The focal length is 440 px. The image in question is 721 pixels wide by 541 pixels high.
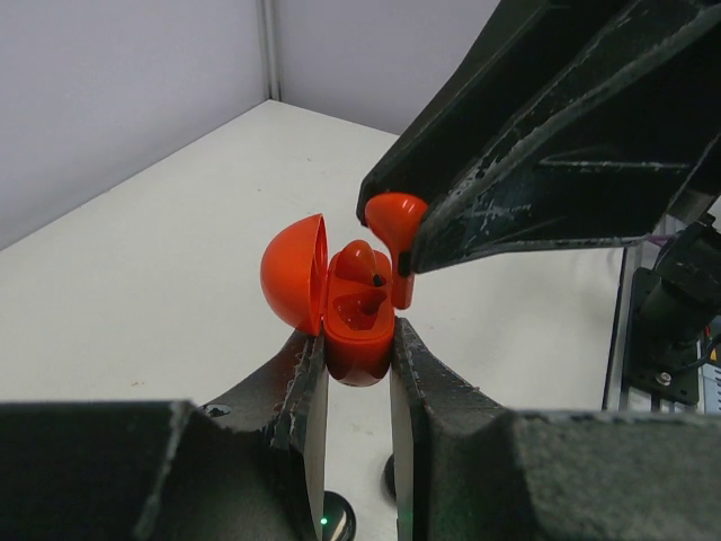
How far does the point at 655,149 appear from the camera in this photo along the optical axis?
0.361 feet

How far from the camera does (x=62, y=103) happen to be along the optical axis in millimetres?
575

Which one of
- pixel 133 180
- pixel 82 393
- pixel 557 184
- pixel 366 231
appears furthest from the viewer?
pixel 133 180

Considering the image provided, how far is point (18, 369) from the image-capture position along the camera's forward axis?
1.404 feet

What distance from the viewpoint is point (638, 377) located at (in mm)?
455

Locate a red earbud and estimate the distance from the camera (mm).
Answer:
[393,218], 104 mm

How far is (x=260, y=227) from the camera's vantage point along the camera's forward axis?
606mm

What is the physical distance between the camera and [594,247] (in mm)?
125

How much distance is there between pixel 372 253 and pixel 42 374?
1.427ft

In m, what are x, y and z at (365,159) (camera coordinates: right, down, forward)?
(0.008, -0.196, 0.751)

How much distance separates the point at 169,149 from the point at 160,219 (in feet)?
0.69

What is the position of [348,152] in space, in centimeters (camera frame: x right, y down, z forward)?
(-2.1, -21.1, 76.4)

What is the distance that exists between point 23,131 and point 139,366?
35.4cm

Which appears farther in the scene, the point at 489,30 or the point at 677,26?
the point at 489,30

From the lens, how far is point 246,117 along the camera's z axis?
2.766 feet

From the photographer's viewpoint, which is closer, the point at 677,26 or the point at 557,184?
the point at 677,26

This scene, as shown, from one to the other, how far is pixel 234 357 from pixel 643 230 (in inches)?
15.76

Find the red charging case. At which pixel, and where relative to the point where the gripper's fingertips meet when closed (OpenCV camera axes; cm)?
(361, 358), offset (0.0, 0.5, -2.9)

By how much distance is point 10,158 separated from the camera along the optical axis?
54.3 cm
